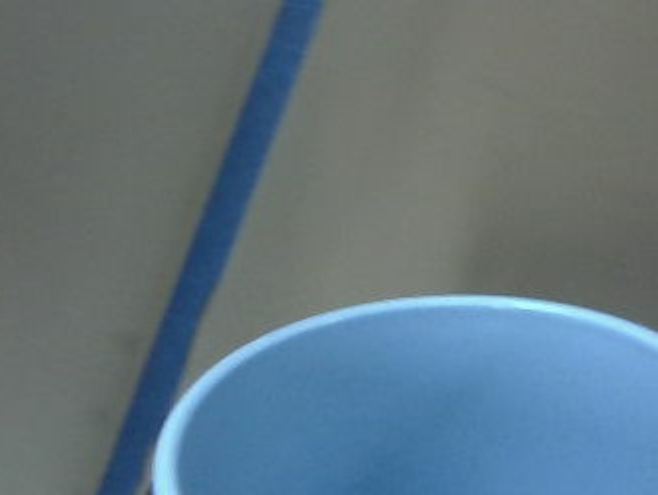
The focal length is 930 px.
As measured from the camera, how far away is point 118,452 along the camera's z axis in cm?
23.7

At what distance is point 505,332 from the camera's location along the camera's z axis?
0.15 meters

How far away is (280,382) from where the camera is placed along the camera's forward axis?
0.16 metres

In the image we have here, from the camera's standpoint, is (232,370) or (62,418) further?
(62,418)

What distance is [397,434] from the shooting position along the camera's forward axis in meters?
0.16

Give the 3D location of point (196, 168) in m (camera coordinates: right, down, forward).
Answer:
(-0.033, -0.020, 0.230)

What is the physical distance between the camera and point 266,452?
0.15 m

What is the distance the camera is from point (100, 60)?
0.750ft

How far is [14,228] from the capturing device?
0.23m

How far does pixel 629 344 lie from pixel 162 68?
0.13 meters

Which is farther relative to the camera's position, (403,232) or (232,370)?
(403,232)

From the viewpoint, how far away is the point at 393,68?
8.81 inches

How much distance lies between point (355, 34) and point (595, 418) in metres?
0.12

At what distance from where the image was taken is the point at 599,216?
0.735 ft

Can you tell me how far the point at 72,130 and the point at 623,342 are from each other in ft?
0.47

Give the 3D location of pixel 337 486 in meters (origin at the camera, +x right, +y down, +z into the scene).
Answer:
(0.002, 0.039, 0.155)

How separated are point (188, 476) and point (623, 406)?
0.07 m

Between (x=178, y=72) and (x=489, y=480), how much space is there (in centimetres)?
12.6

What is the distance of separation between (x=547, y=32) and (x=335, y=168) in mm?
62

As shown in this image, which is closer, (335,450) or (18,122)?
(335,450)

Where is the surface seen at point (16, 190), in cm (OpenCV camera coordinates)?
(-7.7, -1.4, 23.3)
